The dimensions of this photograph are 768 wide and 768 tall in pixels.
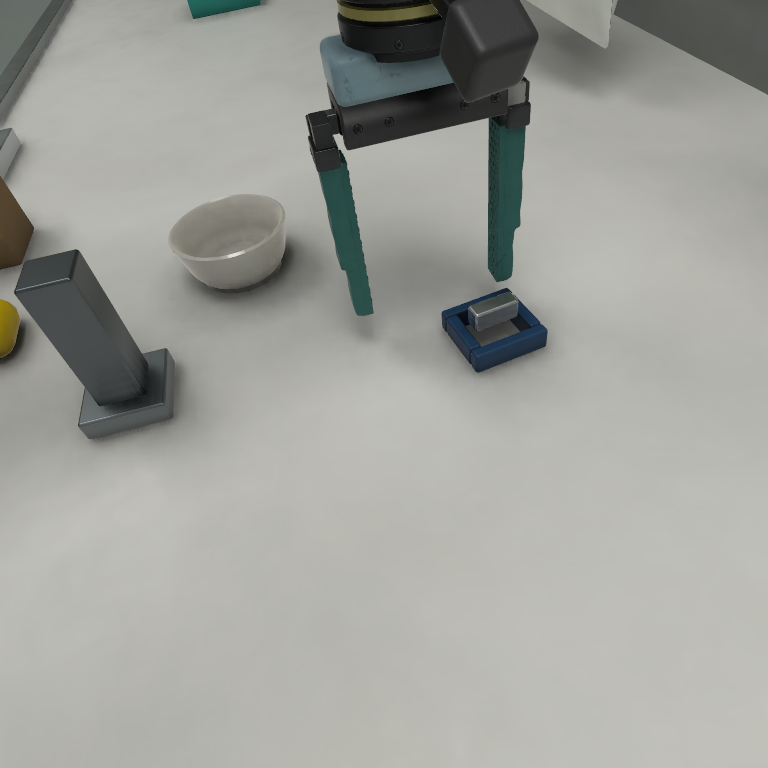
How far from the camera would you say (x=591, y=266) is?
41.2 cm

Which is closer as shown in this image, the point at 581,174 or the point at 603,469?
the point at 603,469

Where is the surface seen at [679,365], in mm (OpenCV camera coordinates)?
(175, -11, 340)

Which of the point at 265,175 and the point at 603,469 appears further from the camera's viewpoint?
the point at 265,175

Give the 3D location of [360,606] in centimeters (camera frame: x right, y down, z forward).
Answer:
(-1.1, 10.3, 26.7)

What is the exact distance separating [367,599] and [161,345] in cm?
24.6

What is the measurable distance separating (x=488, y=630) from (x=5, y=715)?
0.710 ft

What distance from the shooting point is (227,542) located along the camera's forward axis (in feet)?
0.979

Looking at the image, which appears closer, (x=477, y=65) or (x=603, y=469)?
(x=477, y=65)

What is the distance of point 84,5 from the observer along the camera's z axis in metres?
1.181

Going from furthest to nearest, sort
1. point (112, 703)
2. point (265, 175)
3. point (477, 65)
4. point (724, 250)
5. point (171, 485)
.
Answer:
point (265, 175) > point (724, 250) > point (171, 485) > point (112, 703) > point (477, 65)

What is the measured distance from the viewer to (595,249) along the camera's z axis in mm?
425

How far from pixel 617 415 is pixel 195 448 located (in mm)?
245

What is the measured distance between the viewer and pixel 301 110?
670 mm

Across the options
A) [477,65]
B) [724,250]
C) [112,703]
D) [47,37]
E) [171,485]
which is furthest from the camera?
[47,37]

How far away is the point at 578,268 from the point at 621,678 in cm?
27.4

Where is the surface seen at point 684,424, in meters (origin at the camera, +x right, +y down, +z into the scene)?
(0.163, 0.022, 0.312)

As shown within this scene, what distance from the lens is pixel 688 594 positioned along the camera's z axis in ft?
0.828

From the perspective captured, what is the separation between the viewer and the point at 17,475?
0.347 metres

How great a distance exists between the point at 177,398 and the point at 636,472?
278 mm

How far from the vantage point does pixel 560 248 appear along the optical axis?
0.431 m

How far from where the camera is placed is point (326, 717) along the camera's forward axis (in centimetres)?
23.7

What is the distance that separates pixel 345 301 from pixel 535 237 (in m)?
0.156
